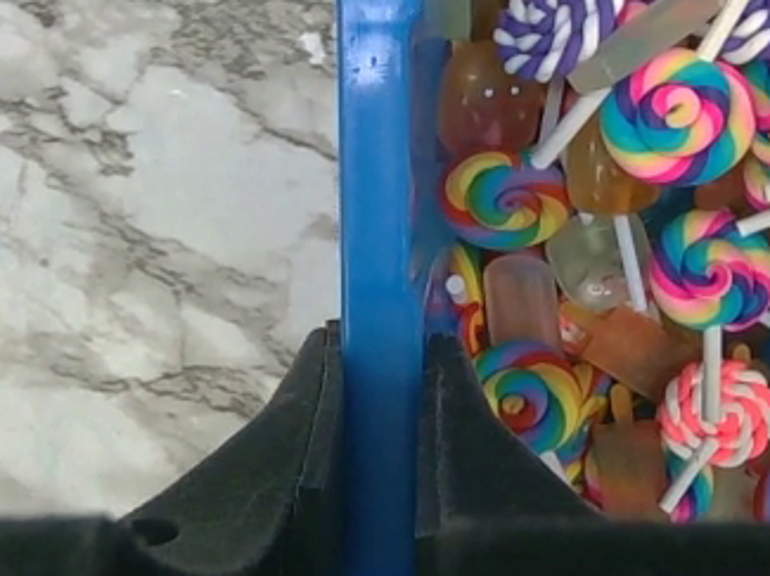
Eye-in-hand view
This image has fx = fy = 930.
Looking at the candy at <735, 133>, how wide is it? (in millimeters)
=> ~26 millimeters
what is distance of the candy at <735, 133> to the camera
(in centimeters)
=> ~16.1 centimeters
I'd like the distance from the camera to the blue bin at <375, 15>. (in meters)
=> ~0.119 meters
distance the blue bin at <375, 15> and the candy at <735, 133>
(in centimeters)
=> ~7.4 centimeters
